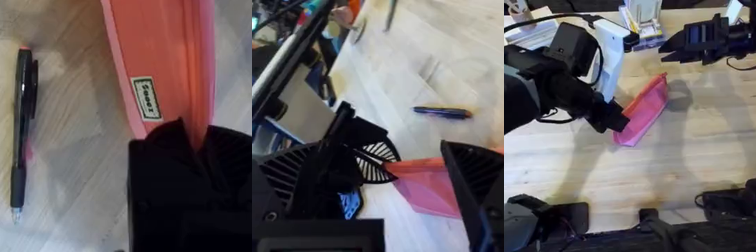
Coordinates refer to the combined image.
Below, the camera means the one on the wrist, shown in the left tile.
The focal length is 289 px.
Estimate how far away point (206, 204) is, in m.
0.107
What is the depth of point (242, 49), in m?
0.286
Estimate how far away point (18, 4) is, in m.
0.222
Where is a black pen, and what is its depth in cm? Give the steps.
Pixel: (23, 134)
Edges: (20, 213), (28, 48)
Apparent size = √((28 − 20)² + (213 − 48)²) = 165 px
Real size ≈ 13.6 cm
Depth = focal length × real size ÷ apparent size = 289 × 13.6 ÷ 165 = 23.8 cm
